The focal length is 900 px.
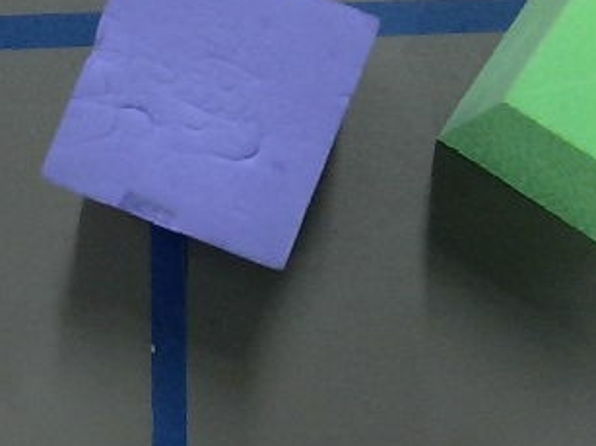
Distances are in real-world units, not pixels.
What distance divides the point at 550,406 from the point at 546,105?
9.7 centimetres

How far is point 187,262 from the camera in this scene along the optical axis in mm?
253

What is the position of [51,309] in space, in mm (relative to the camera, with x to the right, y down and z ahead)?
(-70, 25, 250)

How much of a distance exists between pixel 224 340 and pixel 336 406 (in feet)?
0.118

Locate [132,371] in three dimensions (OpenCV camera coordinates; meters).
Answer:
(-0.047, 0.042, 0.251)

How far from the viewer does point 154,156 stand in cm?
19.6

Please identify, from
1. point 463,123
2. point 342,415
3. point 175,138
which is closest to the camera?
point 175,138

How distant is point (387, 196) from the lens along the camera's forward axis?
0.845 ft

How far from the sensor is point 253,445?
0.253 meters

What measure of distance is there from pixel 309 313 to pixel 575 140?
9.0cm

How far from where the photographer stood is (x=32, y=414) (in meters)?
0.249

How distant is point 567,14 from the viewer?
201 mm

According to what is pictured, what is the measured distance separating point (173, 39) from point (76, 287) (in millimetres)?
88

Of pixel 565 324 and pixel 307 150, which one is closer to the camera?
pixel 307 150

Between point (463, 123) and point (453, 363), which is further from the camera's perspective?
point (453, 363)

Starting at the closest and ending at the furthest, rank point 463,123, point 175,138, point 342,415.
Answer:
point 175,138
point 463,123
point 342,415

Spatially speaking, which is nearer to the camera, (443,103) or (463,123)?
(463,123)

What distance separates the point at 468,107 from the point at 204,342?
9.6 cm

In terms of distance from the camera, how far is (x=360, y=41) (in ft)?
0.657

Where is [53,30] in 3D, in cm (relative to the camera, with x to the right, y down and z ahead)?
(-7.1, -5.6, 25.3)

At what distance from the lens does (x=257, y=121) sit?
19.8cm

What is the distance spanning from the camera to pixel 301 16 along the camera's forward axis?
20.0cm

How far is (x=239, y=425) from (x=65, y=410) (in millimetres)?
50
